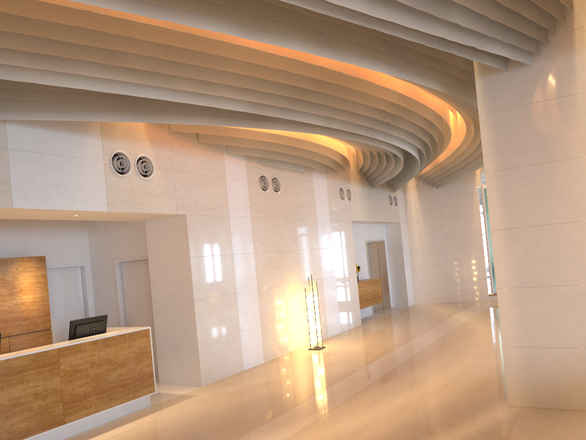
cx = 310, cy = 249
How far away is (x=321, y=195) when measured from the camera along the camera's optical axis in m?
11.4

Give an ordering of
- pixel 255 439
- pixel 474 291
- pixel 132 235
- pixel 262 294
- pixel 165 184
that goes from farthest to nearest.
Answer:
pixel 474 291, pixel 262 294, pixel 132 235, pixel 165 184, pixel 255 439

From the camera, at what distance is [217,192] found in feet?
27.4

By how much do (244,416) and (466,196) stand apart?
11.3 m

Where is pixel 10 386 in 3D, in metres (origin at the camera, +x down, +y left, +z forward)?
(1.41, 3.09, 5.23)

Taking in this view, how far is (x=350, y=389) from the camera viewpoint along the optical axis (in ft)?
21.9

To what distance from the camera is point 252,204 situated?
9.12 metres

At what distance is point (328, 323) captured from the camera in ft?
36.7

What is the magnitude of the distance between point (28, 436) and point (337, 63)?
5325mm

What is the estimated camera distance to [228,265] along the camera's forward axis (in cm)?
839

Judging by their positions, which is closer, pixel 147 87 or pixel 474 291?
pixel 147 87

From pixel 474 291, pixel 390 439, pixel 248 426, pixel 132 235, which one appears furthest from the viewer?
pixel 474 291

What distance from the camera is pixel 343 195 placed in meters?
12.3

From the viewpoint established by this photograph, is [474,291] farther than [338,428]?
Yes

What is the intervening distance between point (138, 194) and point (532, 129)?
4.94 metres

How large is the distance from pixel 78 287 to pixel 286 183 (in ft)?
14.2

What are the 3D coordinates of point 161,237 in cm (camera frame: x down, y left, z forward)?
(-19, 234, 795)

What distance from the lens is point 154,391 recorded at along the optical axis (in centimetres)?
683

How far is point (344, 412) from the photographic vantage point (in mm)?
5711

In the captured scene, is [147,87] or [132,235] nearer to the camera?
[147,87]

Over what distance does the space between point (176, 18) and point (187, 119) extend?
2.57 m

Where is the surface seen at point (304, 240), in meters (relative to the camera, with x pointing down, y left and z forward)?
(-0.19, 0.12, 10.61)

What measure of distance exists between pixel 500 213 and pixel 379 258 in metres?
10.4
